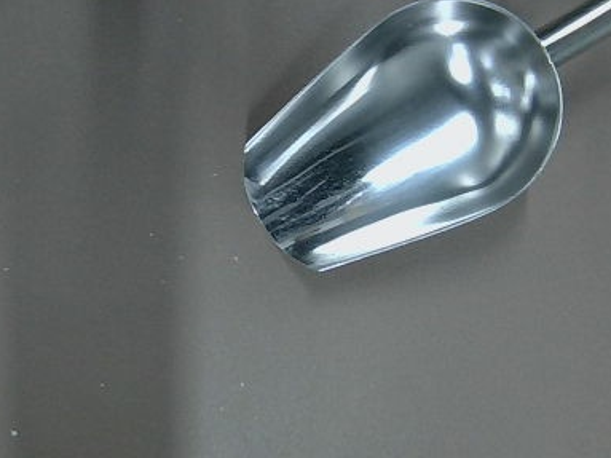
From the camera, how far is the scoop at pixel (410, 133) (cm)? It's about 33.7 centimeters away.
Depth of the point at (197, 66) from the viewer (cm)? 35.8 centimeters or so.
What's the depth of the point at (72, 217) in this frame (cm)? I'd estimate 36.0 centimeters.
Estimate the distance that separates the scoop at pixel (410, 133) and the point at (538, 304). Measure in cm. They're about 10.8 centimeters apart.
Please tell me the depth of the point at (243, 106) as seen from the camera. Measure in cm. It's 35.9 centimeters away.
In the actual world, the point at (243, 106) is how far from the point at (72, 217) (cm)? Looks like 10.1 centimeters.
